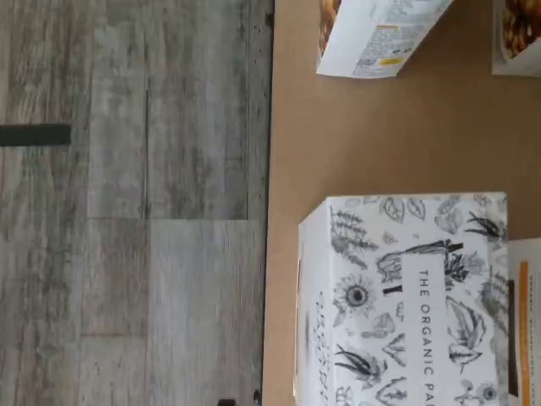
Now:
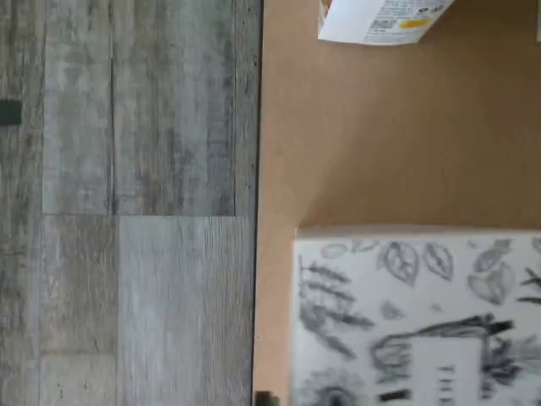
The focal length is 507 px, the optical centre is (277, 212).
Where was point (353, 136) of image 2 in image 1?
[345, 150]
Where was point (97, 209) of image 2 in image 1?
[132, 214]
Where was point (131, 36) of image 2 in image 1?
[163, 72]
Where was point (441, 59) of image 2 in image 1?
[414, 89]
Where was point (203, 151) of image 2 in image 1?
[221, 166]
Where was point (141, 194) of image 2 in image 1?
[169, 202]
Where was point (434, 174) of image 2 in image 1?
[410, 180]
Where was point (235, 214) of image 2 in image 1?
[247, 218]
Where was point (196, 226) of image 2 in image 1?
[215, 228]
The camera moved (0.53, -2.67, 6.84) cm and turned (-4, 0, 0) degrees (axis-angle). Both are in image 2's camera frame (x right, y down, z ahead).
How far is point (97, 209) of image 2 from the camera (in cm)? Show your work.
In image 1: (132, 214)
Lens distortion: small
Corrected for the turn = (132, 214) rotated by (4, 0, 0) degrees = (132, 179)
Disparity in x = 132 - 97 = 35 px
Pixels from centre = 132 - 277 = -145 px
Depth = (focal length * move right - pixels from centre * move ahead) / disparity = (507 * 0.53 - (-145) * 6.84) / 35 = (268.71 - (-991.8)) / 35 = 1260.51 / 35 = 36.0 cm
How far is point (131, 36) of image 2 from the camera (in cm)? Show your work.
In image 1: (163, 72)
Lens distortion: small
Corrected for the turn = (163, 72) rotated by (4, 0, 0) degrees = (160, 33)
Disparity in x = 160 - 131 = 29 px
Pixels from centre = 160 - 277 = -117 px
Depth = (focal length * move right - pixels from centre * move ahead) / disparity = (507 * 0.53 - (-117) * 6.84) / 29 = (268.71 - (-800.28)) / 29 = 1068.99 / 29 = 36.9 cm
